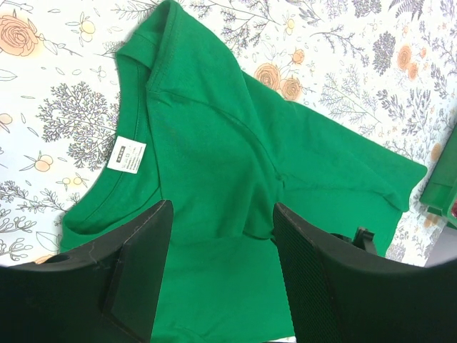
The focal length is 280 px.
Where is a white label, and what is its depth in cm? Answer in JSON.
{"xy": [127, 153], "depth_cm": 25.9}
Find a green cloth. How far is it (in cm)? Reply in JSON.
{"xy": [232, 150], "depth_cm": 31.0}
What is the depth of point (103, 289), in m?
0.069
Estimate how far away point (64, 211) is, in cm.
25.1
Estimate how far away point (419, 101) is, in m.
0.513
